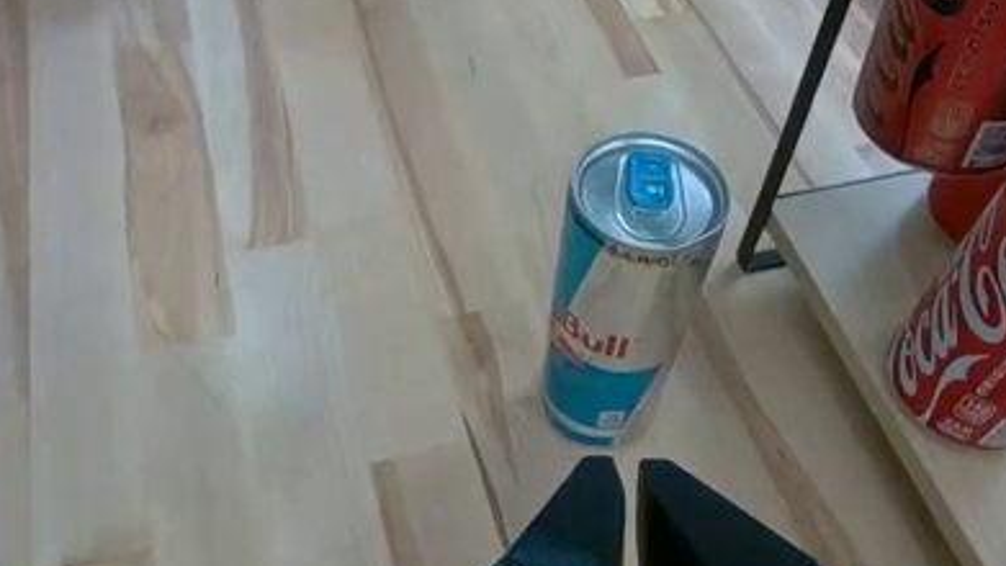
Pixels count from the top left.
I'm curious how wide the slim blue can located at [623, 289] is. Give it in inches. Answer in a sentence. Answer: The slim blue can located at [623, 289] has a width of 1.9 inches.
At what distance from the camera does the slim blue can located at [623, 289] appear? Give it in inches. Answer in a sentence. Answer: The slim blue can located at [623, 289] lies at roughly 10.8 inches from the camera.
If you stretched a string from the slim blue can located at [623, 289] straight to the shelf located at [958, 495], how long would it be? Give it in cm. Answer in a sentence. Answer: Measured point to point, the slim blue can located at [623, 289] and the shelf located at [958, 495] are 15.8 centimetres apart.
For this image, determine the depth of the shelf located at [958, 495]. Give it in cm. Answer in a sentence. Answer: The shelf located at [958, 495] is at a depth of 31.8 centimetres.
